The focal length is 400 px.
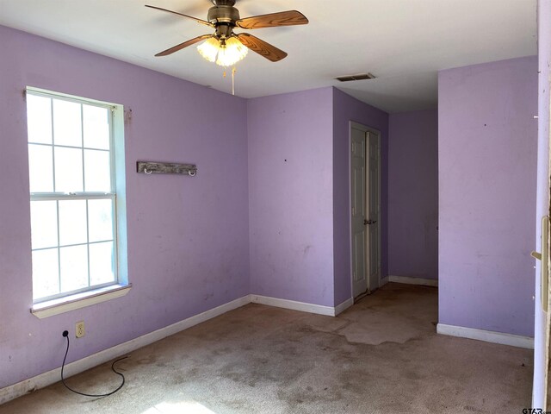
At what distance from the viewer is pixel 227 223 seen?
15.3 feet

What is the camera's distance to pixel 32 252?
290 centimetres

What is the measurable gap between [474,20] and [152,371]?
341cm

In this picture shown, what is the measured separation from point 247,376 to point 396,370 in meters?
1.14

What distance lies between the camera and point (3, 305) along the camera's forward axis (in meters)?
2.69

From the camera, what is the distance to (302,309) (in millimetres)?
4629

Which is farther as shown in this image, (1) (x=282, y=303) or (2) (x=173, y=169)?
(1) (x=282, y=303)

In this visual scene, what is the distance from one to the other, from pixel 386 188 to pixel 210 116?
2987mm

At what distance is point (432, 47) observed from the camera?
3154mm

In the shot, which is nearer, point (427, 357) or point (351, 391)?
point (351, 391)

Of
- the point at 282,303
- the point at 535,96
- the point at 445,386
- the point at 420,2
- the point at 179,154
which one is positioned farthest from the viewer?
the point at 282,303

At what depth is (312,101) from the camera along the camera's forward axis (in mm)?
4488

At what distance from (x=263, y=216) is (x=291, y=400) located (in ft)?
8.25

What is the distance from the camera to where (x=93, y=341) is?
3.24 meters

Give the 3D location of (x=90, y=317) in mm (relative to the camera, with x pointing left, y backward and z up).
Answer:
(1471, -3219, -881)

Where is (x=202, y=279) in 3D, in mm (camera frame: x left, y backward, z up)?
(773, -4293, -764)

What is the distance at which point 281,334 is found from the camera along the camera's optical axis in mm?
3914

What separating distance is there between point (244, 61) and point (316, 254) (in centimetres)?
220

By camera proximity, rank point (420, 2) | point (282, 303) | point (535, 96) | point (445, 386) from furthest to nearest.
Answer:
1. point (282, 303)
2. point (535, 96)
3. point (445, 386)
4. point (420, 2)

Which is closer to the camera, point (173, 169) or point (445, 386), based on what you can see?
point (445, 386)

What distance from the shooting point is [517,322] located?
3.49m

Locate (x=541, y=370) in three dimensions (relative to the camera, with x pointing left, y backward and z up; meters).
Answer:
(-0.66, -1.00, -0.40)

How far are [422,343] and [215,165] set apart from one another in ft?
8.95
